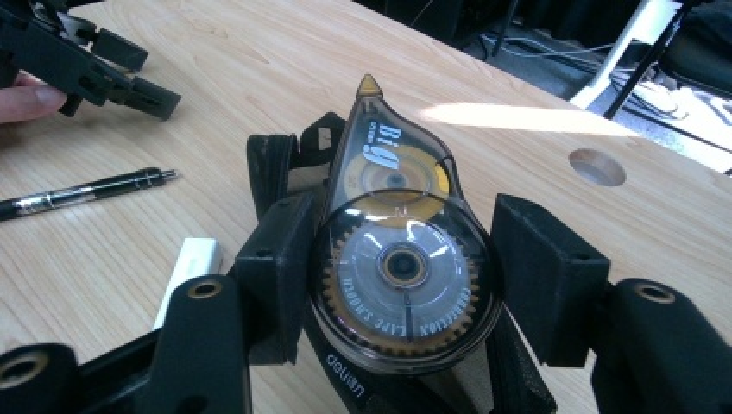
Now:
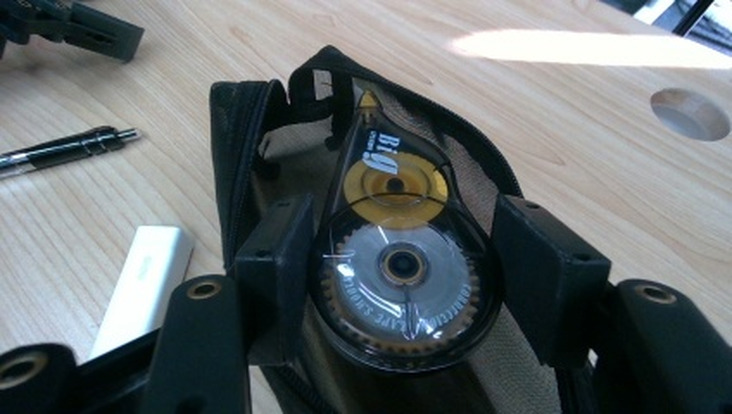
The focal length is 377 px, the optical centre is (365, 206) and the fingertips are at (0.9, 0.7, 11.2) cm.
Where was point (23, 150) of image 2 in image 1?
[88, 184]
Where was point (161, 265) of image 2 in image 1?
[204, 266]
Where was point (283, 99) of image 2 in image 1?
[297, 149]
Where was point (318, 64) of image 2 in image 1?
[323, 124]
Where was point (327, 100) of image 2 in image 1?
[327, 150]
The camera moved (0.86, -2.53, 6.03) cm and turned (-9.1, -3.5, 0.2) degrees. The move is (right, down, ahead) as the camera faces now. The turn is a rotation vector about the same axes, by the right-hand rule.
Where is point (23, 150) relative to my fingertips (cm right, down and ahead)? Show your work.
Match in image 1: (88, 184)
Lens distortion: small
Corrected for the turn = (88, 184) rotated by (9.1, 3.5, -0.2) degrees = (116, 126)
Disparity in x = 116 − 23 = 93 px
Pixels from centre = 116 − 365 = -249 px
Depth = (focal length × move right − pixels from centre × move ahead) / disparity = (377 × 0.86 − (-249) × 6.03) / 93 = (324.22 − (-1501.47)) / 93 = 1825.69 / 93 = 19.6 cm
Right of the camera ≈ -18.0 cm
Down from the camera ≈ -2.9 cm
Offset = (right, down, depth) − fingertips = (-18.0, -2.9, 19.6) − (0.9, 0.7, 11.2) = (-18.9, -3.6, 8.4) cm
Between the fingers? no
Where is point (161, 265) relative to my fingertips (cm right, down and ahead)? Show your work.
Match in image 1: (204, 266)
Lens distortion: small
Corrected for the turn = (204, 266) rotated by (9.1, 3.5, -0.2) degrees = (232, 205)
Disparity in x = 232 − 161 = 71 px
Pixels from centre = 232 − 365 = -133 px
Depth = (focal length × move right − pixels from centre × move ahead) / disparity = (377 × 0.86 − (-133) × 6.03) / 71 = (324.22 − (-801.99)) / 71 = 1126.21 / 71 = 15.9 cm
Right of the camera = (x − centre x) × depth / focal length = (161 − 365) × 15.9 / 377 = -8.6 cm
Down from the camera = (y − centre y) × depth / focal length = (265 − 206) × 15.9 / 377 = 2.5 cm
Offset = (right, down, depth) − fingertips = (-8.6, 2.5, 15.9) − (0.9, 0.7, 11.2) = (-9.5, 1.8, 4.7) cm
Between the fingers? no
